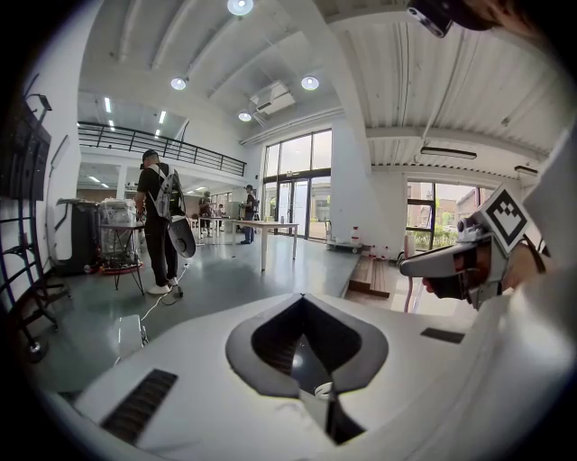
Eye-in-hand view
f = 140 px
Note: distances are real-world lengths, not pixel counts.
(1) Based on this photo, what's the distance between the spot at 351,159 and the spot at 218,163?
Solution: 4.83 meters.
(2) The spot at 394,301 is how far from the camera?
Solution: 1.56 meters.
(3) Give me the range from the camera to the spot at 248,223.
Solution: 2.18 meters.
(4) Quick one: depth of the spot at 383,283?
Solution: 2.03 meters.
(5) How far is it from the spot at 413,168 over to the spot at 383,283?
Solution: 3.23 meters.
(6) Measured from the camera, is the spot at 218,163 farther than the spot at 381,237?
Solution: Yes.
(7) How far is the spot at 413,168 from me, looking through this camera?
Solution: 2.85 meters.
